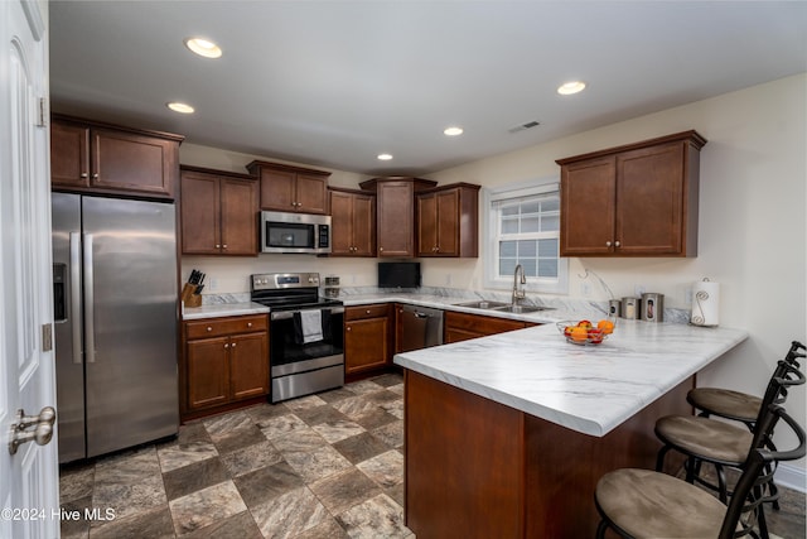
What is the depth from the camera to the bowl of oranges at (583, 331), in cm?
192.8
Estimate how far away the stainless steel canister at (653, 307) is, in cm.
273.6
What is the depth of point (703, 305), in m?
2.500
